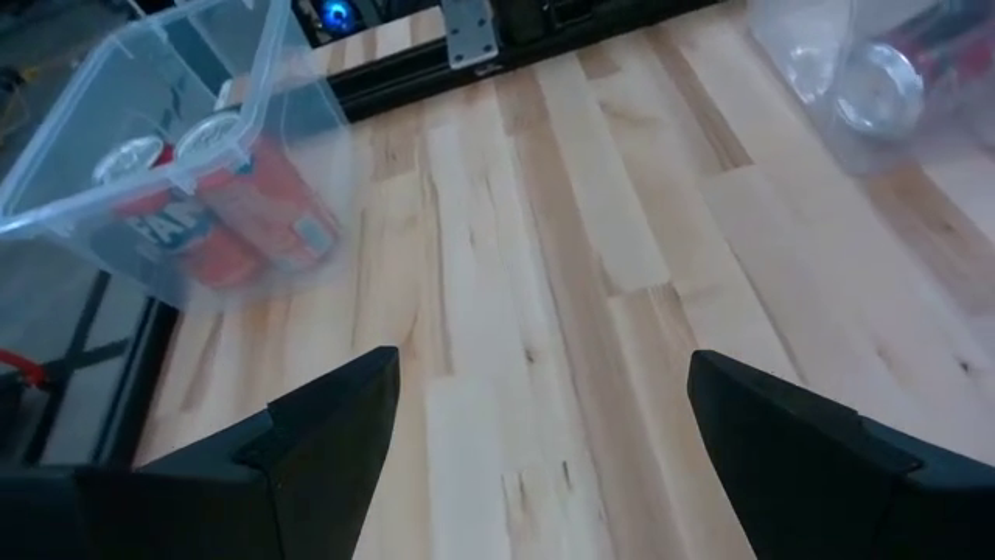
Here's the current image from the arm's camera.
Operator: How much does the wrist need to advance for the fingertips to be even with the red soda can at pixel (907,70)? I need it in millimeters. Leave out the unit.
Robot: 305
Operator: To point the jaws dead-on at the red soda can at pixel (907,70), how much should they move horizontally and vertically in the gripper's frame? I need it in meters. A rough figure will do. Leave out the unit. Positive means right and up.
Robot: [+0.29, +0.08]
